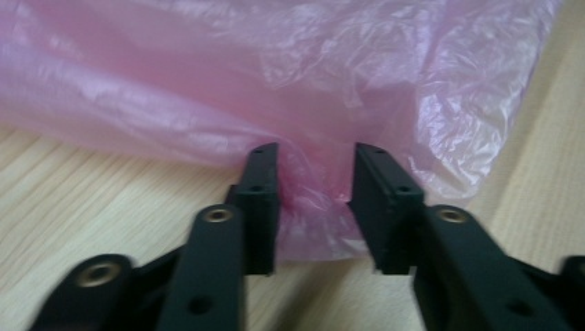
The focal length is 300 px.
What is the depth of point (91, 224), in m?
0.11
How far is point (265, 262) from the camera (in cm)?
7.9
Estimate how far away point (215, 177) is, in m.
0.10
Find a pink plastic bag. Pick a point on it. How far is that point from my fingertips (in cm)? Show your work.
Where the fingertips would meet: pixel (317, 185), depth ≈ 11.4 cm
Pink plastic bag: pixel (180, 79), depth ≈ 11.9 cm
Ahead = object depth - fingertip depth = 11.9 - 11.4 = 0.5 cm
Right of the fingertips ≈ -5.4 cm
Down from the fingertips ≈ -4.2 cm
Total distance = √(ahead² + right² + down²) = √(0.5² + (-5.4)² + (-4.2)²) = 6.9 cm
